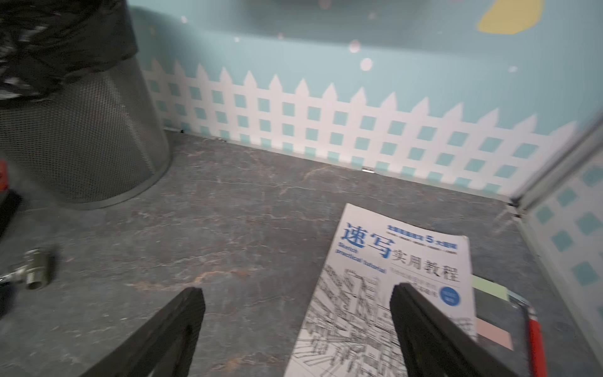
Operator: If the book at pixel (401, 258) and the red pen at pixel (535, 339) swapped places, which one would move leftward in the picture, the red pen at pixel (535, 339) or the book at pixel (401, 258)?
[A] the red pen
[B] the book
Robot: A
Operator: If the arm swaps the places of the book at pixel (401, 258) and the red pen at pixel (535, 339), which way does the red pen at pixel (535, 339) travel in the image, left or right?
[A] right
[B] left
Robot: B
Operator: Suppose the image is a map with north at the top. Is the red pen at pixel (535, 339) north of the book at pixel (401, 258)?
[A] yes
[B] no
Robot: B
